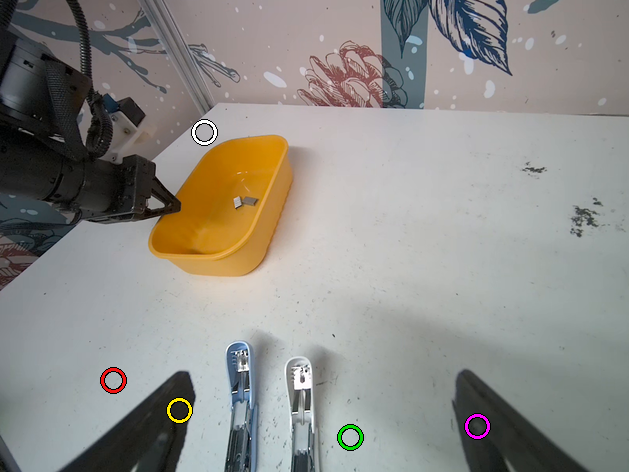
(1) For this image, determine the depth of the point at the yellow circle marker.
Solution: About 9cm
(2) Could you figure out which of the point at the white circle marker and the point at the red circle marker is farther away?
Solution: The point at the white circle marker
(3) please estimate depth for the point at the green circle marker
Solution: About 24cm
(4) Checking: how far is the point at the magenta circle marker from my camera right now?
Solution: About 8cm
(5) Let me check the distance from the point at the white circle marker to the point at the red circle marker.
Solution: About 54cm
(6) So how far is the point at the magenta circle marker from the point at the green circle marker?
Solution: About 20cm
